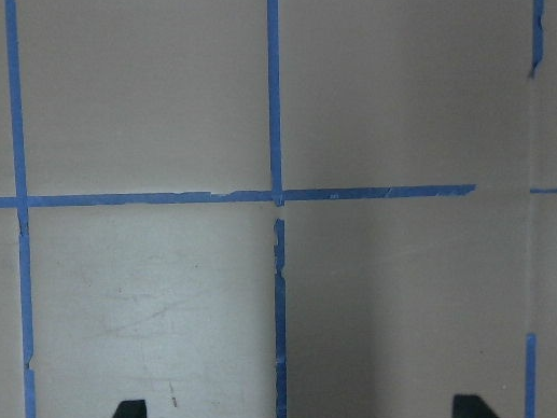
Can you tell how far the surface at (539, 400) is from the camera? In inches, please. 19.2 inches
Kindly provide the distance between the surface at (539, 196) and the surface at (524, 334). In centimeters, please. 13.2 centimeters
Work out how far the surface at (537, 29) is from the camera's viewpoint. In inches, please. 18.8 inches
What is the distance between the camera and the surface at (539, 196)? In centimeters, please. 48.2 centimeters
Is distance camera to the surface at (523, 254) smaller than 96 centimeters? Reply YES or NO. YES
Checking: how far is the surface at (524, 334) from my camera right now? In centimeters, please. 48.5 centimeters
